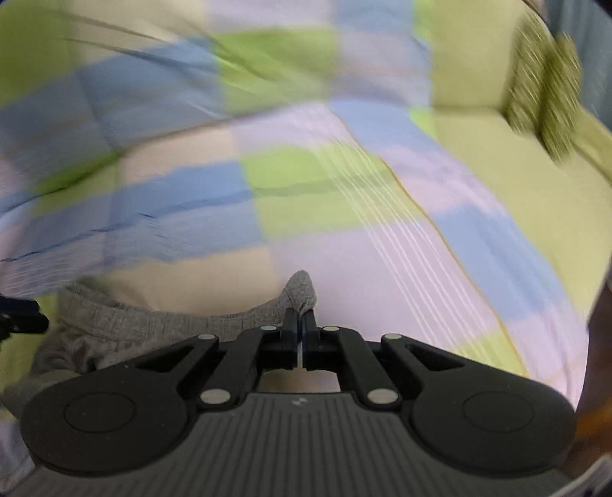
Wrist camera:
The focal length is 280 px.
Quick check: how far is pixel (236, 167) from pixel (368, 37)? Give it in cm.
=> 31 cm
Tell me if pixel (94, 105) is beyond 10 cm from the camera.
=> Yes
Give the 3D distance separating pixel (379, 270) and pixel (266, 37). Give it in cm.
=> 33 cm
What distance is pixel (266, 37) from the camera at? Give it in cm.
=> 31 cm
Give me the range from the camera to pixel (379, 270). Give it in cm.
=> 22 cm
